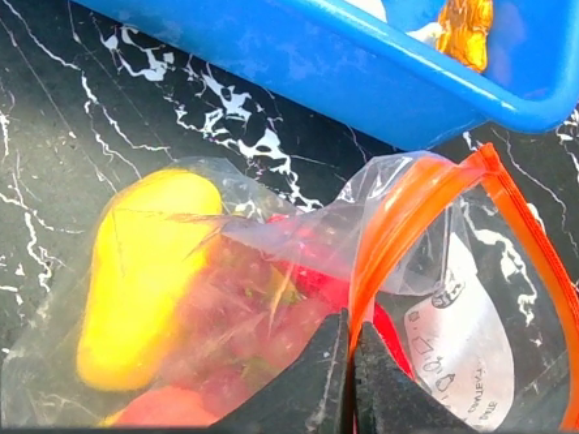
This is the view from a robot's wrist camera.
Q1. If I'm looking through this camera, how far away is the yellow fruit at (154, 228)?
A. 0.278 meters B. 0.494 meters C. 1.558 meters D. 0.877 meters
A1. A.

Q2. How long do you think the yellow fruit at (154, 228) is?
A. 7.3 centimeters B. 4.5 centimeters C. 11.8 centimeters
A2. C.

